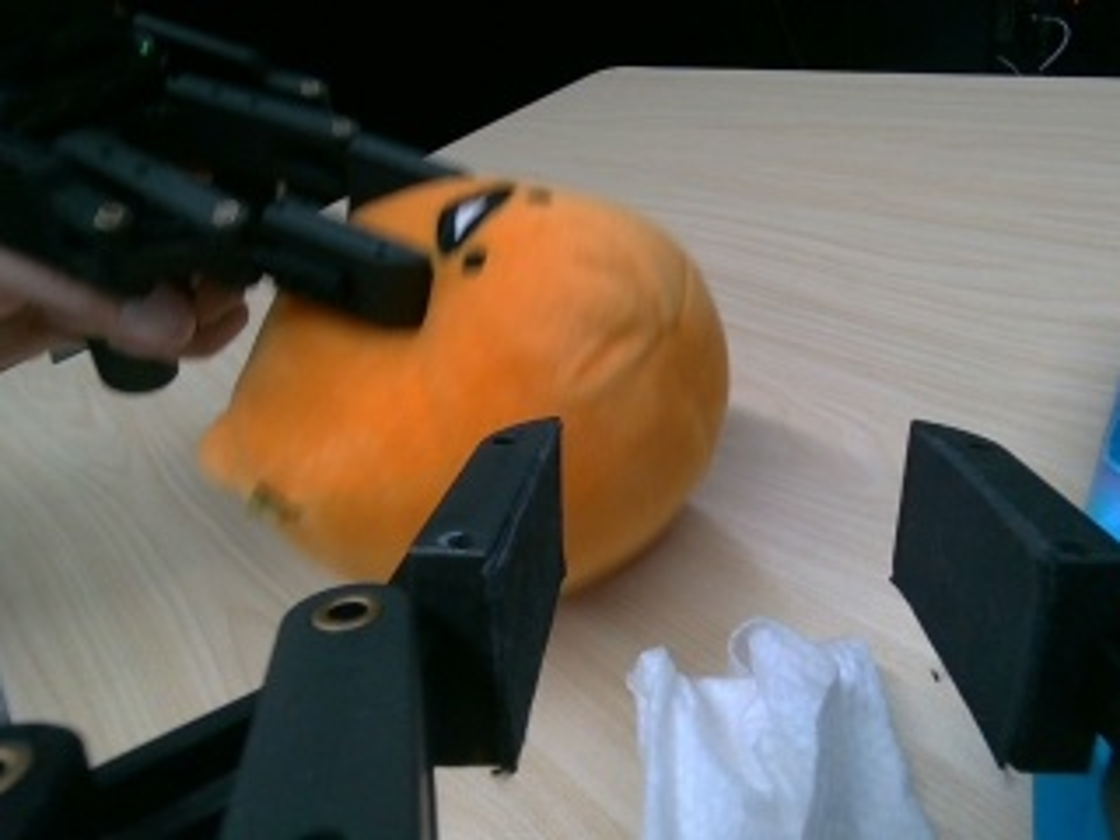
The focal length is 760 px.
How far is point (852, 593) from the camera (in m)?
0.214
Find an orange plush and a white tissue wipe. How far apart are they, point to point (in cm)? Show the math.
Orange plush: pixel (568, 334), depth ≈ 16.7 cm
White tissue wipe: pixel (768, 743), depth ≈ 15.9 cm
Gap in the image plane ≈ 9.7 cm
Depth gap = 16.7 - 15.9 = 0.8 cm
Straight-line distance = √(gap in the image plane² + depth gap²) = √(9.7² + 0.8²) = 9.7 cm
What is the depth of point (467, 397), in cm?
16.9
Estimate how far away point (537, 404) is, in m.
0.168
